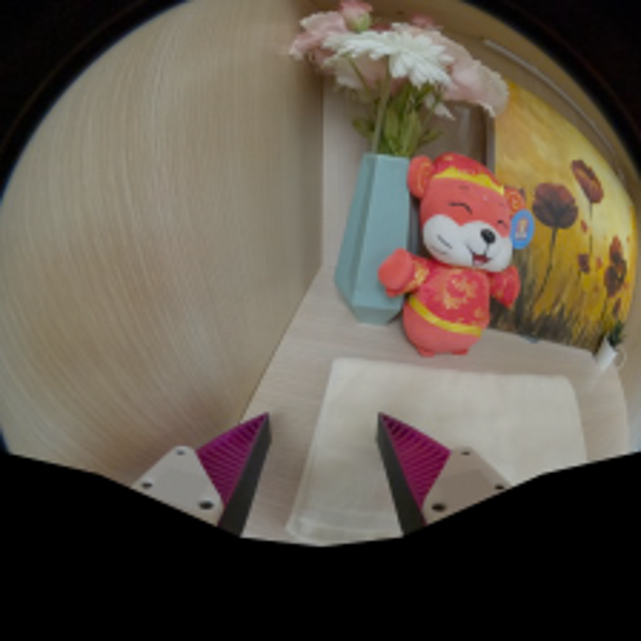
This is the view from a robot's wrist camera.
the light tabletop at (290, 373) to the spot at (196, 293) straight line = 14 centimeters
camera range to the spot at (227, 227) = 15 centimeters
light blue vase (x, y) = (376, 230)
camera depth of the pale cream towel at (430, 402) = 21 centimeters
